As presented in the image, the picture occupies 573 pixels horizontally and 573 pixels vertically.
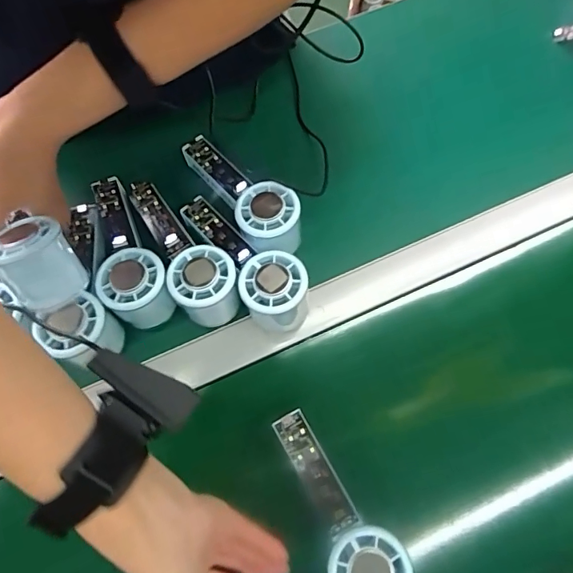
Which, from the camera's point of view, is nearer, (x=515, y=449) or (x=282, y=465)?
(x=515, y=449)

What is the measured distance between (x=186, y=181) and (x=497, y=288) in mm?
810

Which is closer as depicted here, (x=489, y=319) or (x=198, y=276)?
(x=198, y=276)

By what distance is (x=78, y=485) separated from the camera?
0.227 metres

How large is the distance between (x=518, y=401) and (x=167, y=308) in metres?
0.855

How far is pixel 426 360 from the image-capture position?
110.2 centimetres

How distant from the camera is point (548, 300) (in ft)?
2.997

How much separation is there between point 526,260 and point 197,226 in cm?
79.3

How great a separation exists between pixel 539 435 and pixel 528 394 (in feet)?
0.273

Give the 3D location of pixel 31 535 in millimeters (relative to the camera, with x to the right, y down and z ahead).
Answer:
(-626, 612, 1086)

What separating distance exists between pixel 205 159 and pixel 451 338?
0.840 meters

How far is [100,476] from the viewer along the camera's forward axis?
9.13 inches

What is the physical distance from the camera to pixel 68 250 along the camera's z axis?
1.178ft

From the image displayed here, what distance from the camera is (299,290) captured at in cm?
37.0

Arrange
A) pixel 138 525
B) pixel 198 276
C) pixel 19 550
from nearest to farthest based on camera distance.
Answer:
pixel 138 525 < pixel 198 276 < pixel 19 550

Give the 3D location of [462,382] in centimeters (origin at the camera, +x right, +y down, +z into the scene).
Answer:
(41.3, 22.5, 104.0)

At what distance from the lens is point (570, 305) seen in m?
0.879

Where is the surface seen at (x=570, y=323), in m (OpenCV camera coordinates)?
(0.568, 0.074, 0.884)

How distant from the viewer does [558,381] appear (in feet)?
2.998

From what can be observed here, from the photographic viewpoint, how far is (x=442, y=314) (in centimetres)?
110.6

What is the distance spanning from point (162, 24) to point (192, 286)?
0.189 meters

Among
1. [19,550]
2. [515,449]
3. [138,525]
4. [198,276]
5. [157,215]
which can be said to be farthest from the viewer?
[19,550]
